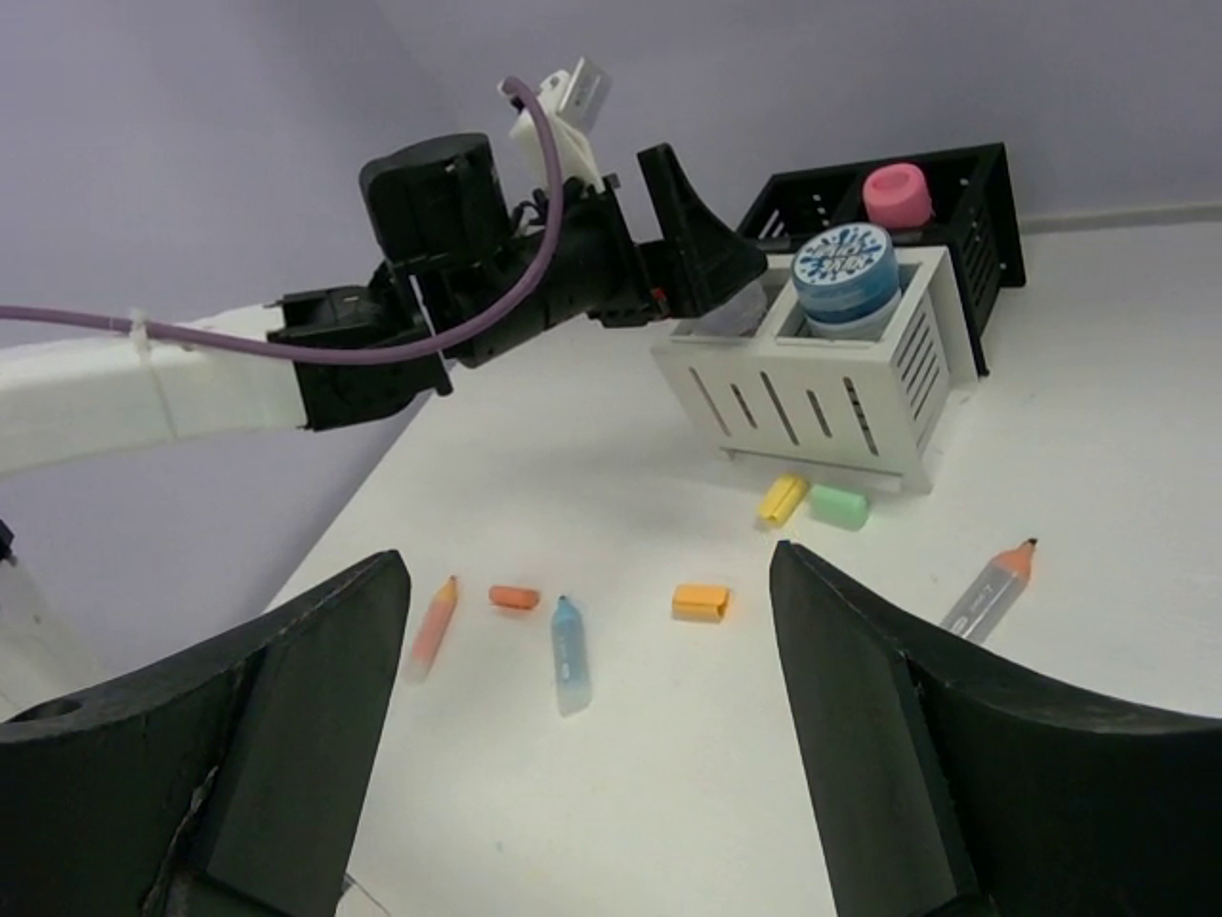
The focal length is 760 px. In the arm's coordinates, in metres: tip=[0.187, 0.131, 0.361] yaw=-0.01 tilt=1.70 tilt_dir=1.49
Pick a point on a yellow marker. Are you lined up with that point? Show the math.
Yellow marker: pixel (787, 491)
Spot straight below the gripper: below the picture
Gap right in the picture ≈ -0.010 m
Gap up in the picture ≈ 0.310 m
Picture right, in the arm's axes = (cos(yaw), sin(yaw)) = (cos(-0.01), sin(-0.01)) = (1.000, -0.010)
Picture up, in the arm's axes = (-sin(yaw), cos(yaw)) = (0.010, 1.000)
Move = gap right × picture right + gap up × picture up = -0.010 × (1.000, -0.010) + 0.310 × (0.010, 1.000) = (-0.007, 0.310) m
Goal = tip + move = (0.187, 0.131) + (-0.007, 0.310) = (0.180, 0.441) m
Distance to move = √((-0.007)² + 0.310²) = 0.310 m
Lined up (within 0.02 m)? 0.310 ≥ 0.02, so no
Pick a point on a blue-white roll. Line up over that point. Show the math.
Blue-white roll: pixel (846, 272)
Spot straight below the gripper: below the picture
Gap right in the picture ≈ 0.082 m
Gap up in the picture ≈ 0.319 m
Picture right, in the arm's axes = (cos(yaw), sin(yaw)) = (cos(-0.01), sin(-0.01)) = (1.000, -0.010)
Picture up, in the arm's axes = (-sin(yaw), cos(yaw)) = (0.010, 1.000)
Move = gap right × picture right + gap up × picture up = 0.082 × (1.000, -0.010) + 0.319 × (0.010, 1.000) = (0.085, 0.318) m
Goal = tip + move = (0.187, 0.131) + (0.085, 0.318) = (0.272, 0.449) m
Distance to move = √(0.085² + 0.318²) = 0.329 m
Lined up before moving (within 0.02 m)? 0.329 ≥ 0.02, so no
